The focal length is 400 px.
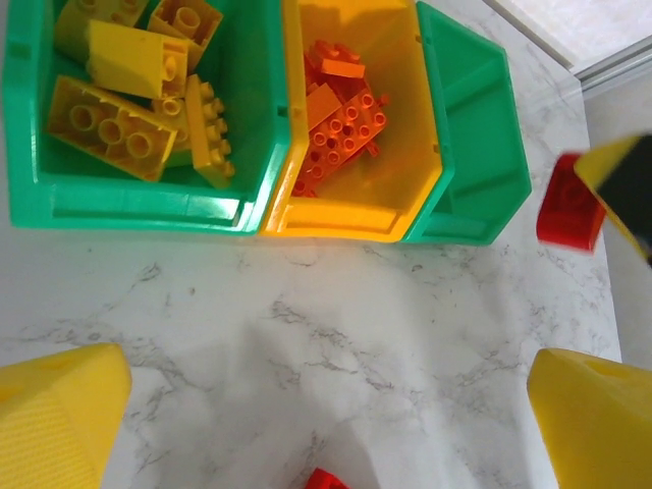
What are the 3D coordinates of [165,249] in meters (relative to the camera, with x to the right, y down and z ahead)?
(-0.096, 0.004, 0.240)

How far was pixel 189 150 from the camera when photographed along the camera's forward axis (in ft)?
0.745

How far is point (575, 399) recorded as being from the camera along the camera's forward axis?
7.8cm

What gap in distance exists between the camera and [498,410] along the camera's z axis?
0.387 meters

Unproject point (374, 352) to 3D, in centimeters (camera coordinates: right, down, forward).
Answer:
(3.9, 8.7, 31.5)

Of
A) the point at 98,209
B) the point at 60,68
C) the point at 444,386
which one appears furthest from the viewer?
the point at 444,386

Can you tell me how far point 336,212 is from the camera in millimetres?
265

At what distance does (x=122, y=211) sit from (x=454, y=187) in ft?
1.025

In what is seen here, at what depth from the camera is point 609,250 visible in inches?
25.28

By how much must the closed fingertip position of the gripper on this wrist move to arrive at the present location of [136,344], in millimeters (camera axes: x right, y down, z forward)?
(-106, 27, 126)

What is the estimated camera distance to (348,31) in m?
0.312

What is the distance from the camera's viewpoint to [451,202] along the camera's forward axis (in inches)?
15.88

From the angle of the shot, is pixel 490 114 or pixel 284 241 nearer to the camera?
pixel 284 241

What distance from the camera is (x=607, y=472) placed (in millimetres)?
70

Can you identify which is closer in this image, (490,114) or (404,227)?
(404,227)

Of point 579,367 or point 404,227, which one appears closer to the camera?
point 579,367

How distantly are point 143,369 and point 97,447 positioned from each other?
149mm

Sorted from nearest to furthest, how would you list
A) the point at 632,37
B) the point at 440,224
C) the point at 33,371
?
the point at 33,371, the point at 440,224, the point at 632,37

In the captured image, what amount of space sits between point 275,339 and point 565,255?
445 mm

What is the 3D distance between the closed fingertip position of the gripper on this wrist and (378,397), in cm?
23.5

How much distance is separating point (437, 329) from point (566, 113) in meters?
0.483

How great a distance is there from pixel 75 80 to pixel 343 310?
0.727 ft

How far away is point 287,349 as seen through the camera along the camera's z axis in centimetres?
27.3

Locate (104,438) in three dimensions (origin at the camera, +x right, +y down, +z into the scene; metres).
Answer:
(-0.049, 0.043, 0.087)

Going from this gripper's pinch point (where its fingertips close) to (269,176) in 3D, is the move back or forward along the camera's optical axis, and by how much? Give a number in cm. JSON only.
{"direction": "forward", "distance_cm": 12.4}

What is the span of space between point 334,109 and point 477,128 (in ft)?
0.591

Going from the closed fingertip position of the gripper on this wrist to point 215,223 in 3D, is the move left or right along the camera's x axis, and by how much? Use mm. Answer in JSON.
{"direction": "left", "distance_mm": 62}
